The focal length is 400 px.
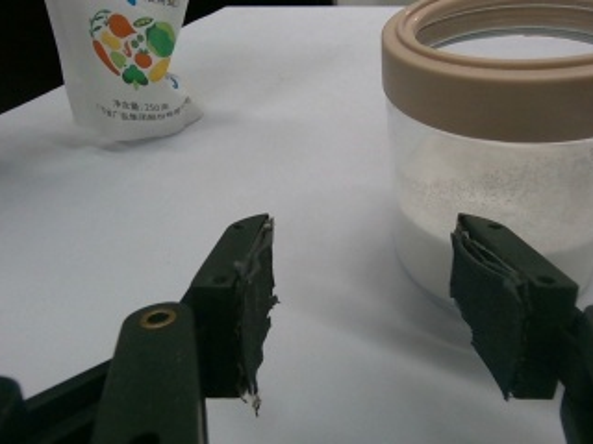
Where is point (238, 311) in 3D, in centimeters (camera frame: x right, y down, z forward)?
(-1.0, 1.6, 7.4)

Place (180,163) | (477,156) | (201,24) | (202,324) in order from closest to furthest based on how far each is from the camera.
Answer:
(202,324), (477,156), (180,163), (201,24)

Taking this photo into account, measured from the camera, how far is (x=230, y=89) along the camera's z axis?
1.133ft

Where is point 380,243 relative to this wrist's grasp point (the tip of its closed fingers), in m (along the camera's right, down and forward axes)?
(0.021, 0.003, 0.073)

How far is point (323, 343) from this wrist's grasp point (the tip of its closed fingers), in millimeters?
58

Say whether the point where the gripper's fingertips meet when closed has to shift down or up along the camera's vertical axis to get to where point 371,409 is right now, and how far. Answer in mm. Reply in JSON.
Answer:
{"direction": "down", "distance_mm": 56}

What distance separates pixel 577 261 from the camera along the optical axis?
4.83 inches

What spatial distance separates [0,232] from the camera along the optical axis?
0.252 metres

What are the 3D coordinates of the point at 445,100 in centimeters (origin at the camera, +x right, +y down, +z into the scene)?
(3.7, -3.0, 9.6)

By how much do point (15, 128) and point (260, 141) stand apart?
0.239 metres

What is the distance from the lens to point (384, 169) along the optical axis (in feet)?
0.738

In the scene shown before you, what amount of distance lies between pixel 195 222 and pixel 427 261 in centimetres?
12.9

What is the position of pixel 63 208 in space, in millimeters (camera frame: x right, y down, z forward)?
(-142, -9, 259)

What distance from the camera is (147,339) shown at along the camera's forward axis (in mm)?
66

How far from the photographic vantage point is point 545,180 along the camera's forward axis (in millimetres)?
98

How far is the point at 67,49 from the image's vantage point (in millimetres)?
254

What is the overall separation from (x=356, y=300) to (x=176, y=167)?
161 millimetres

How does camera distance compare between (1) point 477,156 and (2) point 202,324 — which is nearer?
(2) point 202,324

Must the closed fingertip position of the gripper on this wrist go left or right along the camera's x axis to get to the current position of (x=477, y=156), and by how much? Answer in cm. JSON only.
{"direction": "right", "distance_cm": 2.8}

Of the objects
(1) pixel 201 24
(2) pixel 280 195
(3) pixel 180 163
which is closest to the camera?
(2) pixel 280 195

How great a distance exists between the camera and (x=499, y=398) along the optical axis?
0.407 feet

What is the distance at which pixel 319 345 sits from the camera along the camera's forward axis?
15.3 centimetres

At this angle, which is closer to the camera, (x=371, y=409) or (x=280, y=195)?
(x=371, y=409)

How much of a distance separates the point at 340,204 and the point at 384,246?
0.039 meters

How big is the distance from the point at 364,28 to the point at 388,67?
330 millimetres

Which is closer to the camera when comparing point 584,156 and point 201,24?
point 584,156

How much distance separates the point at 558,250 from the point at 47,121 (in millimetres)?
399
